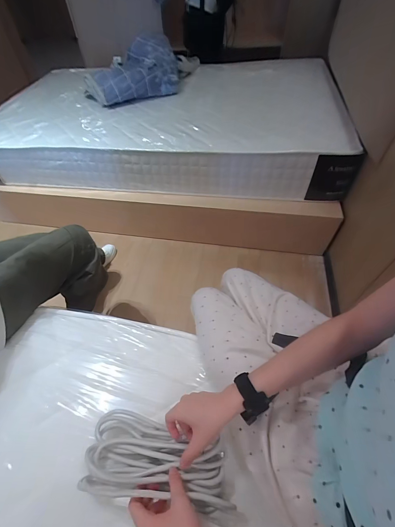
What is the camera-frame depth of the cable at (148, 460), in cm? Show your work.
Edge pixels: (80, 479), (236, 510)
Real size across the line of sight ≈ 25.3 cm
Size in the image = √((236 - 80)² + (510 - 479)²) = 159 px
Focal length ≈ 260 px
Depth = focal length · real size / size in the image = 260 · 25.3 / 159 = 41.4 cm
